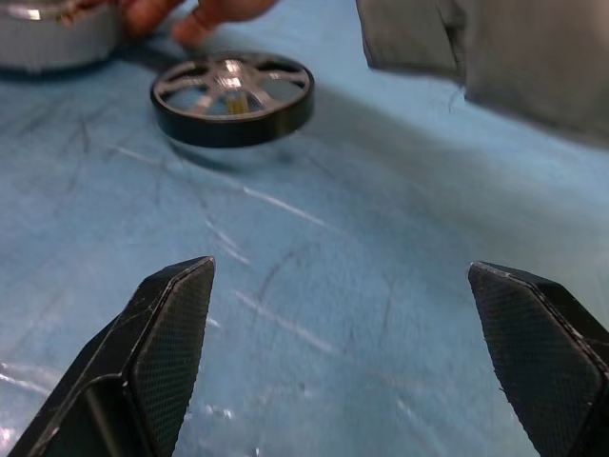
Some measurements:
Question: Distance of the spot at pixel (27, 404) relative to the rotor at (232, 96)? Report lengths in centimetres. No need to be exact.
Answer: approx 17 cm

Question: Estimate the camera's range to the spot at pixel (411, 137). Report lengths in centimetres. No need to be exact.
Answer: I'd say 26 cm.

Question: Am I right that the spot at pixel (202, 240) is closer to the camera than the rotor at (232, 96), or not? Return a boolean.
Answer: True

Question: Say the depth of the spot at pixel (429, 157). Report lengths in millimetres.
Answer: Somewhere near 255 mm.

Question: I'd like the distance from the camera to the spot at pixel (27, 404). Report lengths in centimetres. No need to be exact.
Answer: I'd say 11 cm.

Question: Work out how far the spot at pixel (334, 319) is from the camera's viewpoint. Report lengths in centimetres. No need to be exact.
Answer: 16 cm, roughly.

